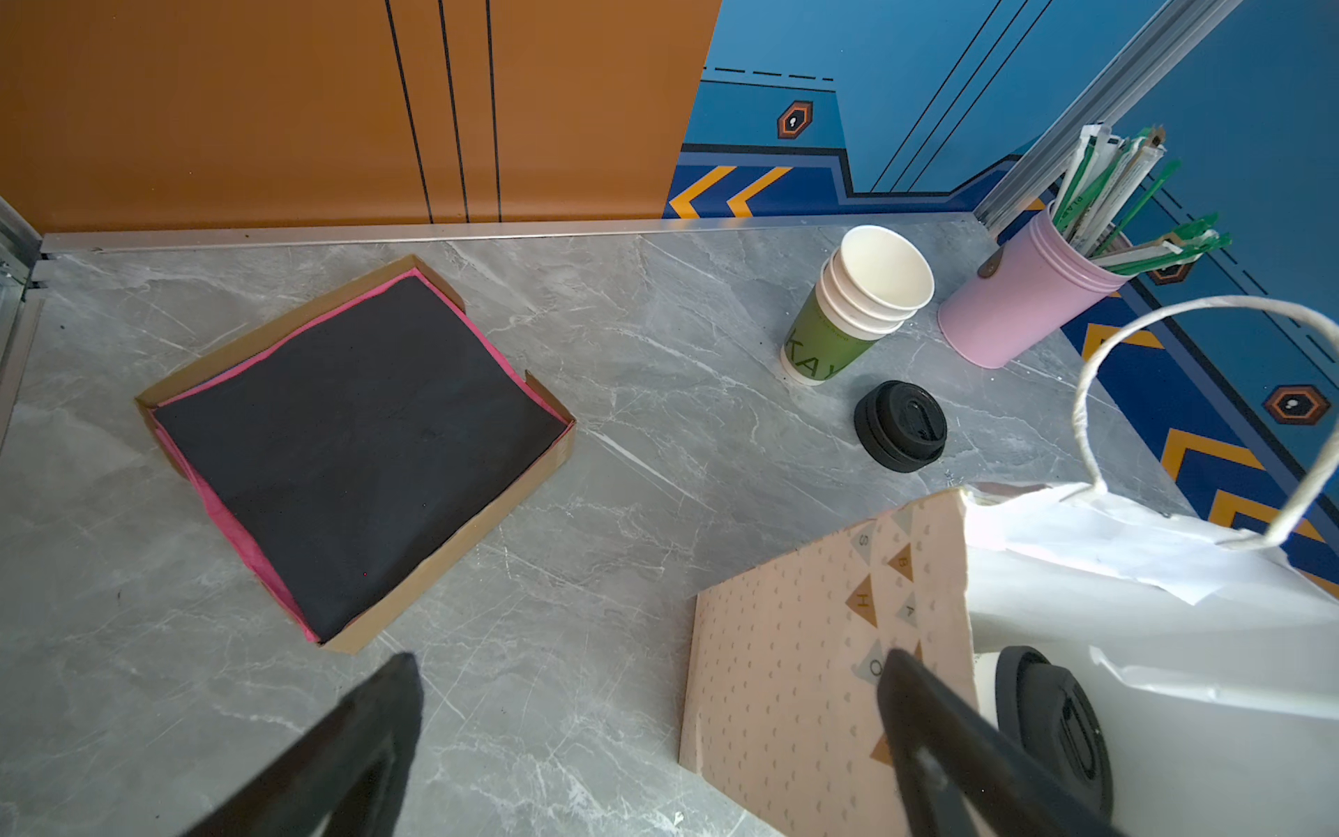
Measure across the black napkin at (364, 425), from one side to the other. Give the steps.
True size ≈ 19.2 cm
Edges: (297, 334), (447, 539)
Size in the image = √((447 − 297)² + (539 − 334)²) = 254 px
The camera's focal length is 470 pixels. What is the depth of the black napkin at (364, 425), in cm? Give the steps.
Distance from the camera = focal length × true size ÷ size in the image = 470 × 19.2 ÷ 254 = 35.5 cm
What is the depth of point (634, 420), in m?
0.45
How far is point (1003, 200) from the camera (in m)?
0.77
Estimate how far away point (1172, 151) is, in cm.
59.6
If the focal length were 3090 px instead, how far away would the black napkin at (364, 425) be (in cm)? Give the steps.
Distance from the camera = focal length × true size ÷ size in the image = 3090 × 19.2 ÷ 254 = 233.6 cm
